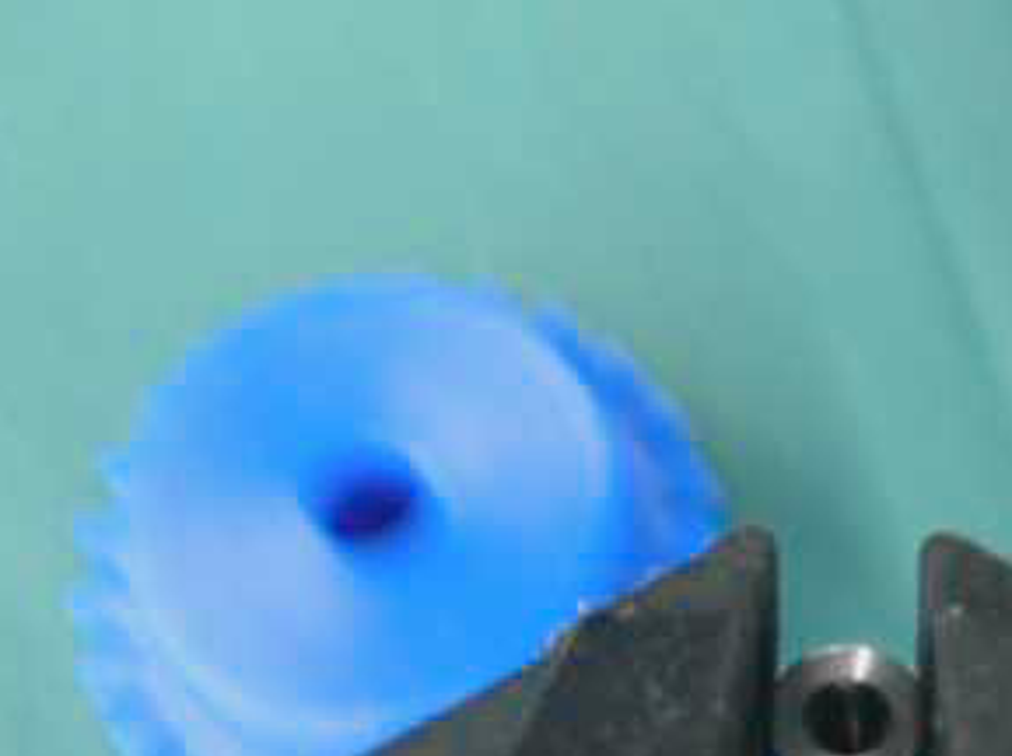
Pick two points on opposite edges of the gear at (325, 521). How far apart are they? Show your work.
Real size: about 7.5 cm
Edges: (78, 663), (619, 353)
Apparent size = sqrt((619 - 78)^2 + (663 - 353)^2) = 624 px
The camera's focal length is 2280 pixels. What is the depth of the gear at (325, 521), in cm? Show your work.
Distance from the camera = focal length * real size / apparent size = 2280 * 7.5 / 624 = 27.4 cm
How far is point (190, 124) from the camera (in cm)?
34.4
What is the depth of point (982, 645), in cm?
12.7
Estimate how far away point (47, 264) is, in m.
0.33
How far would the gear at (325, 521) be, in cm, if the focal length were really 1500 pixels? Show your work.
Distance from the camera = focal length * real size / apparent size = 1500 * 7.5 / 624 = 18.0 cm
